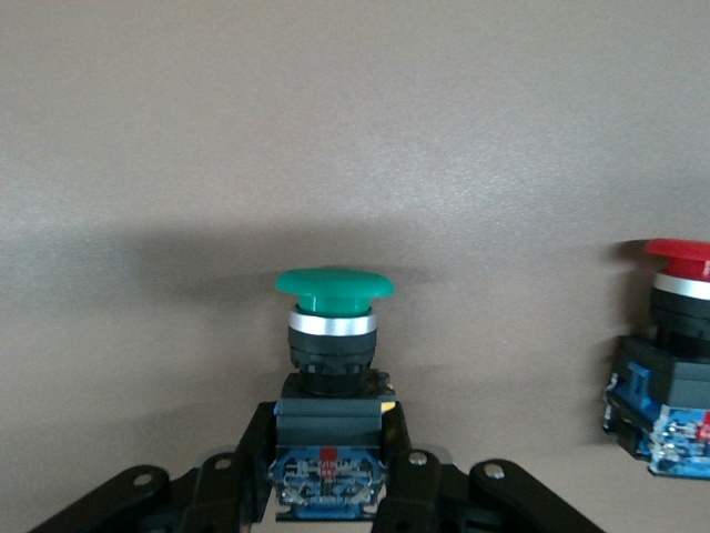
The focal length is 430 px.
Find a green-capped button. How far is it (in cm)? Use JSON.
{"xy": [334, 293], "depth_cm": 13.0}
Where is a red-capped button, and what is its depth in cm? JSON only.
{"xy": [689, 255], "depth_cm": 13.5}
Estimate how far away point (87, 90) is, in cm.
14.9
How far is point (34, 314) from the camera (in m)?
0.157
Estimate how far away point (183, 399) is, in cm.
16.1
